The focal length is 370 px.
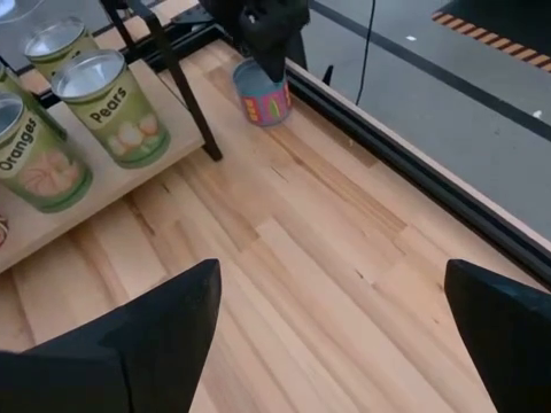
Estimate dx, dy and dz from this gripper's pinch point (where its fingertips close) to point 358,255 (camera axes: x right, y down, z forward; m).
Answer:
(0.062, 0.028, 0.248)

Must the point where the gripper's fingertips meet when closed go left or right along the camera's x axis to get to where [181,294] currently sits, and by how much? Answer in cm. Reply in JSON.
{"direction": "left", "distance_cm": 3.9}

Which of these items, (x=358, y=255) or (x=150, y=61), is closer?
(x=358, y=255)

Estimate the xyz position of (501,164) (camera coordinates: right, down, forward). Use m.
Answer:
(0.855, -0.159, 1.345)

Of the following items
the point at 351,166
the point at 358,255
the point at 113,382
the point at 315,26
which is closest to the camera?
the point at 113,382

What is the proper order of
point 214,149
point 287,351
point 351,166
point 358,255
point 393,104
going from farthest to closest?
point 393,104 → point 214,149 → point 351,166 → point 358,255 → point 287,351

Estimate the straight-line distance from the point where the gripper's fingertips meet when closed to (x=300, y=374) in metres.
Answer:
0.235

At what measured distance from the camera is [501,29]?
1.744 m

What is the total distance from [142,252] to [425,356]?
0.971 feet

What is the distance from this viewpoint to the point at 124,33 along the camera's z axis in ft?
1.677

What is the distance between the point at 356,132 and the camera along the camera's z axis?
16.74 inches

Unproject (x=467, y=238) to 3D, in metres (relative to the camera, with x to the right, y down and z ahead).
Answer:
(0.184, 0.030, 0.342)

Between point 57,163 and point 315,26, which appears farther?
point 315,26

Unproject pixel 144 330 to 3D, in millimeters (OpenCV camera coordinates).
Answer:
(-23, 22, 67)

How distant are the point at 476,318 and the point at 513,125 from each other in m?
1.659

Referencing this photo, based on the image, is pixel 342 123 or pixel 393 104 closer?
pixel 342 123

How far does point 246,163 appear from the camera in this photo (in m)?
0.448

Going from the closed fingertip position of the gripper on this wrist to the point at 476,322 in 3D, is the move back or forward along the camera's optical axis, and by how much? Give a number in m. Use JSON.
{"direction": "back", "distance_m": 0.020}

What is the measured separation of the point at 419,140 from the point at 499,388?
153.5 cm

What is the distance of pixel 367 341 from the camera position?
0.312m

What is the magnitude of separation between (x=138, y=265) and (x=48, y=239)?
91 millimetres

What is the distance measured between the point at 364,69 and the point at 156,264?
1.669 m

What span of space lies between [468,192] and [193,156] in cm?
31.8

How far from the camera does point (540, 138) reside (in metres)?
1.372

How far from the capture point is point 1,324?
395 millimetres

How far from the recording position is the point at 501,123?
144.7cm

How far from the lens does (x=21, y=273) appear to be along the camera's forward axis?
42.6 cm
